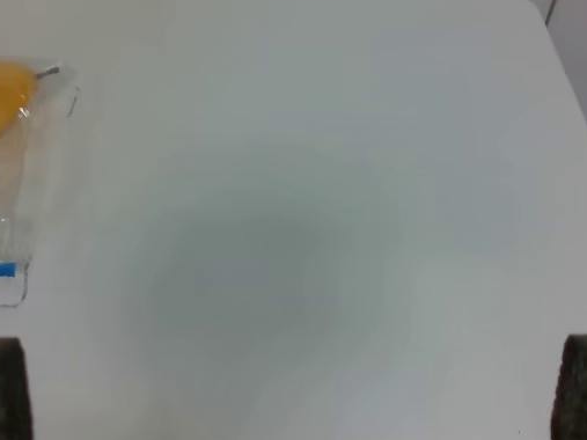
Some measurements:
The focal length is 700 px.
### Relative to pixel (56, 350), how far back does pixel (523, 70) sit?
20.9 centimeters.

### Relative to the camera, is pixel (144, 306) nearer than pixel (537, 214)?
Yes.

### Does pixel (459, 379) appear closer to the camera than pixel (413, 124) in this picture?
Yes.

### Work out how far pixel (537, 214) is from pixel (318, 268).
16.9 centimeters.

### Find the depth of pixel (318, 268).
47.5 centimeters.

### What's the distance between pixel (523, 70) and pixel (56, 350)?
45.5 centimeters.

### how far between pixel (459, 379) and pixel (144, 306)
19.8 centimeters.

